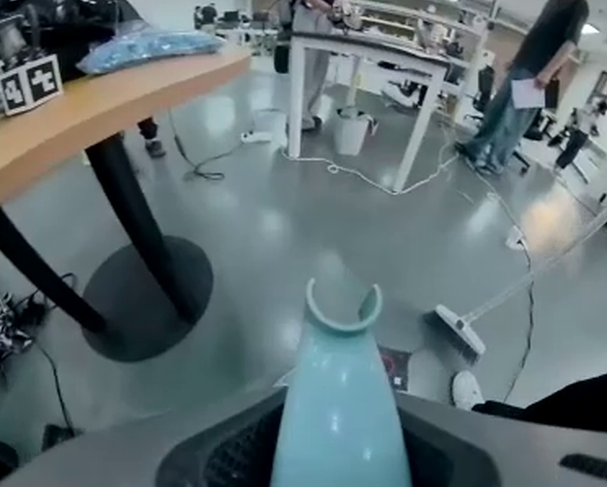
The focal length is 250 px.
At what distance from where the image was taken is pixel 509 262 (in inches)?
44.19

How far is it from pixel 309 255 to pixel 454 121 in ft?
9.915

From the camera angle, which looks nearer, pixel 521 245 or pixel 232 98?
pixel 521 245

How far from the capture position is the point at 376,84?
383.9cm

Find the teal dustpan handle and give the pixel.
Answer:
(338,456)

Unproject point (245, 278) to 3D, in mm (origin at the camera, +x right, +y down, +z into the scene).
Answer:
(-233, 138, 972)

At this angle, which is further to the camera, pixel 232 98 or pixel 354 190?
pixel 232 98

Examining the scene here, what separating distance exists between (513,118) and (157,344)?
2482mm

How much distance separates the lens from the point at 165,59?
376 mm

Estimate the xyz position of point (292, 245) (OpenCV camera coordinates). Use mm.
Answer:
(-48, 10, 1104)

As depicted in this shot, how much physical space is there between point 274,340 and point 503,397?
2.959ft

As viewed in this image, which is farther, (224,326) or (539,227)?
(539,227)

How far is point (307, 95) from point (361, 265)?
1555 millimetres

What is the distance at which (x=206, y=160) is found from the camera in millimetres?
1587

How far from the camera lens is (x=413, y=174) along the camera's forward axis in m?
1.629

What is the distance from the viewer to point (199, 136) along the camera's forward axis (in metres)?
1.853

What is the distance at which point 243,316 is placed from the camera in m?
0.861

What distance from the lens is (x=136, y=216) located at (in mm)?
510
